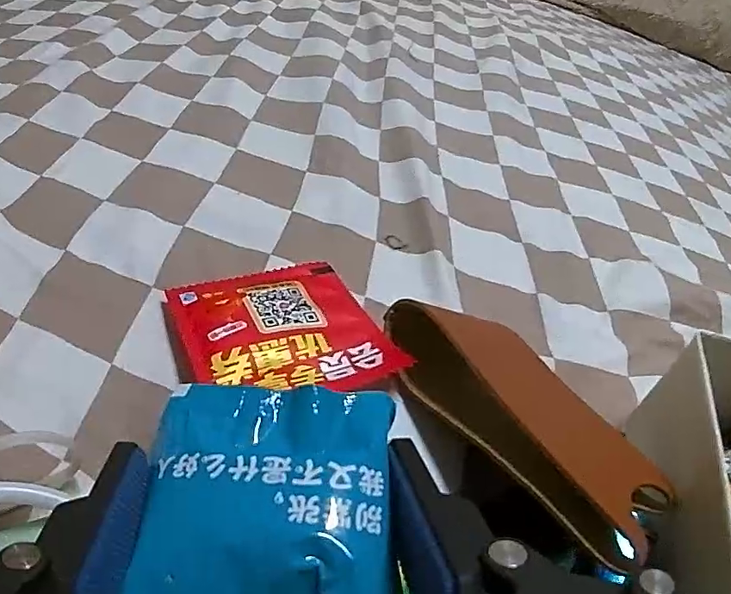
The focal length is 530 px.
the spot at pixel (418, 397) to the box located at (686, 409) straight line: 0.086 m
the box located at (686, 409) depth estimate: 0.139 m
farther target (the spot at pixel (442, 481), the spot at pixel (314, 94)): the spot at pixel (314, 94)
range to the blue packet located at (264, 529): 0.087 m
the spot at pixel (418, 397)-to-spot at pixel (169, 234) depth gap: 0.047 m
the spot at pixel (422, 121)–the blue packet located at (264, 529) distance: 0.294 m
